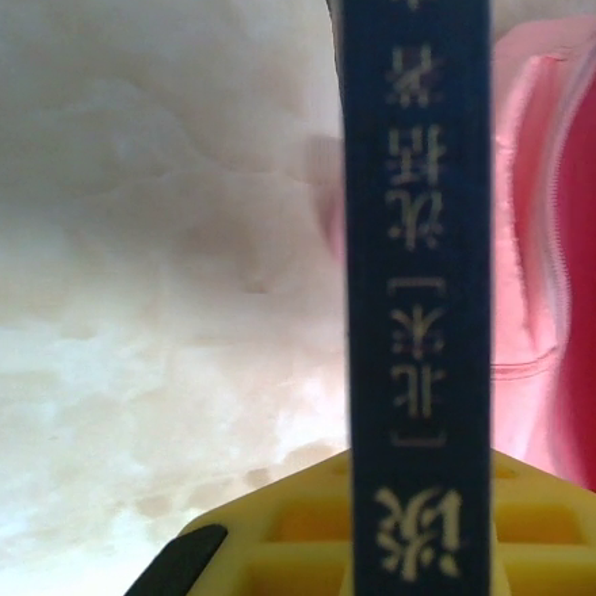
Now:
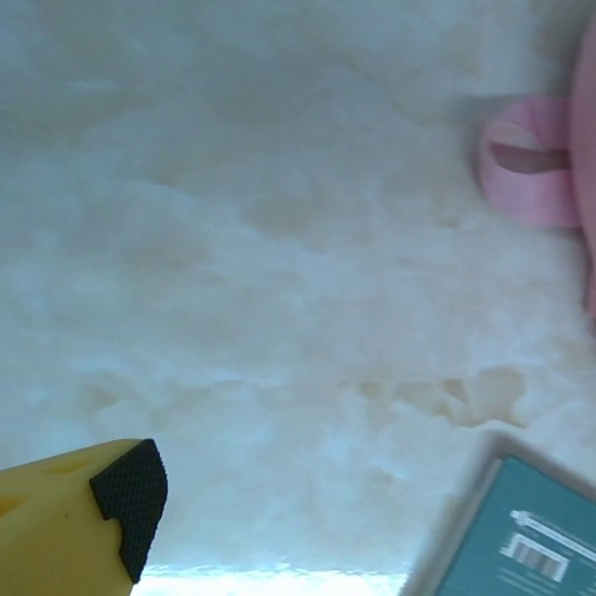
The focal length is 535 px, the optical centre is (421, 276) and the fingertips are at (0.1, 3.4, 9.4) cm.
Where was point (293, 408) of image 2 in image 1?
[36, 557]
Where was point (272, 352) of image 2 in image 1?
[12, 488]
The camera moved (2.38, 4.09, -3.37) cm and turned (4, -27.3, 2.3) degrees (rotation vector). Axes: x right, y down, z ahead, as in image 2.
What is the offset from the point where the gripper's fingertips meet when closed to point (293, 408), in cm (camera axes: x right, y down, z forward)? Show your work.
In image 1: (36, 557)
Lens distortion: small
Without the rotation = (36, 557) rotated by (-4, 27.3, -2.3) degrees = (345, 559)
Shift in y = 559 − 408 = 151 px
Pixels from centre = 559 − 276 = 283 px
Depth = (focal length × move down − pixels from centre × move ahead) ÷ shift = (535 × 4.09 − 283 × (-3.37)) ÷ 151 = (2188.15 − (-953.71)) ÷ 151 = 3141.86 ÷ 151 = 20.8 cm
Right of the camera = (x − centre x) × depth ÷ focal length = (293 − 421) × 20.8 ÷ 535 = -5.0 cm
Down from the camera = (y − centre y) × depth ÷ focal length = (408 − 276) × 20.8 ÷ 535 = 5.1 cm
From the fingertips = (right, down, depth) − fingertips = (-5.0, 5.1, 20.8) − (0.1, 3.4, 9.4) = (-5.1, 1.7, 11.4) cm
Between the fingers? no
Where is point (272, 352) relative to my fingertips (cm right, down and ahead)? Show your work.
In image 1: (12, 488)
Lens distortion: small
Without the rotation = (12, 488) rotated by (-4, 27.3, -2.3) degrees = (328, 496)
Shift in y = 496 − 352 = 144 px
Pixels from centre = 496 − 276 = 220 px
Depth = (focal length × move down − pixels from centre × move ahead) ÷ shift = (535 × 4.09 − 220 × (-3.37)) ÷ 144 = (2188.15 − (-741.4)) ÷ 144 = 2929.55 ÷ 144 = 20.3 cm
Right of the camera = (x − centre x) × depth ÷ focal length = (272 − 421) × 20.3 ÷ 535 = -5.7 cm
Down from the camera = (y − centre y) × depth ÷ focal length = (352 − 276) × 20.3 ÷ 535 = 2.9 cm
From the fingertips = (right, down, depth) − fingertips = (-5.7, 2.9, 20.3) − (0.1, 3.4, 9.4) = (-5.8, -0.5, 10.9) cm
Between the fingers? no
